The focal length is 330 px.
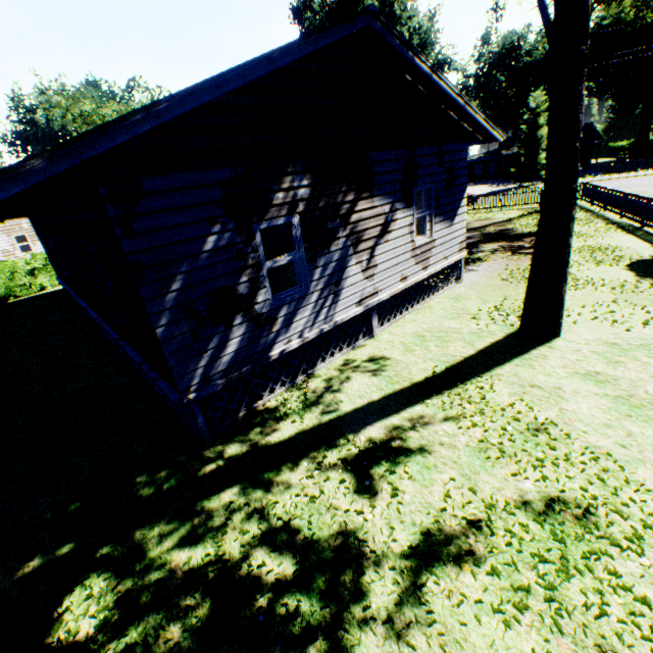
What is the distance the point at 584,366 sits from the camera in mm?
6496

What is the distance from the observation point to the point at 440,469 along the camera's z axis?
15.8ft

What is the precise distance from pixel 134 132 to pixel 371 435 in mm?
5493

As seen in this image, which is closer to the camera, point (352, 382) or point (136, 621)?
point (136, 621)

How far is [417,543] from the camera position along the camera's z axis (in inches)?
152

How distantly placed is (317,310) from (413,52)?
573cm

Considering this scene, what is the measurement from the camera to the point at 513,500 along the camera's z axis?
4207 mm

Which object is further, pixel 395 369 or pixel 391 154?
pixel 391 154

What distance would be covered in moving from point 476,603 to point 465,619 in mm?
203

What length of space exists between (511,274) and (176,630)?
12.6m

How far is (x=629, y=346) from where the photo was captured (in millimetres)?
6895

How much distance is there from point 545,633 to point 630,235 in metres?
17.1

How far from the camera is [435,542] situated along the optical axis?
12.8 ft

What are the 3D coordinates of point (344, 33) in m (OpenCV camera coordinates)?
(0.31, -5.04, 5.61)

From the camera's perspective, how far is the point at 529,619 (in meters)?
3.15

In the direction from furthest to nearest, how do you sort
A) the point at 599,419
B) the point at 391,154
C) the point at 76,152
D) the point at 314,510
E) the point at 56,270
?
the point at 56,270 → the point at 391,154 → the point at 599,419 → the point at 314,510 → the point at 76,152

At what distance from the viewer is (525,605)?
10.5 ft

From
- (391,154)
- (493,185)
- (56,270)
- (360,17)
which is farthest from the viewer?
(493,185)

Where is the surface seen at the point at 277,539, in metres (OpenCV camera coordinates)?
(-0.64, 2.75, 4.22)

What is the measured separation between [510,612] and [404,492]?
1.61 m

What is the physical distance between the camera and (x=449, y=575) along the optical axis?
11.5 ft

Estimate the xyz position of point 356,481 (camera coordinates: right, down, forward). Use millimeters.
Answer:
(447, 2295, 4848)

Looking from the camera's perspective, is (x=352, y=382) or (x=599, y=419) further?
(x=352, y=382)
